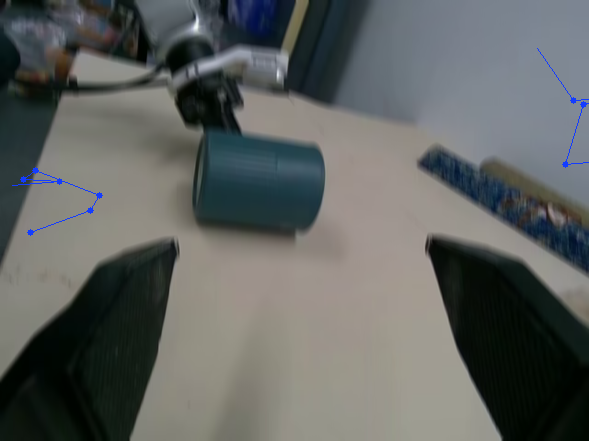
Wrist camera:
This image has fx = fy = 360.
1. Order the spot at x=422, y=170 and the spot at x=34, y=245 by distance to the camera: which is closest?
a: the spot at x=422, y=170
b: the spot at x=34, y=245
b
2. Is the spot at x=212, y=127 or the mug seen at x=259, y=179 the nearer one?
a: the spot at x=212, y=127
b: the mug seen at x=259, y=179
b
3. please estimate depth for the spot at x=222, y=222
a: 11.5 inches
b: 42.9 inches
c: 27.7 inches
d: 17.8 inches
a
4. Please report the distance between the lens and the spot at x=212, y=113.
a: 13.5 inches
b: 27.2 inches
a
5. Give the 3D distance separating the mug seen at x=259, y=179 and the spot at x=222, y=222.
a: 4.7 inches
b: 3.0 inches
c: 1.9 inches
c
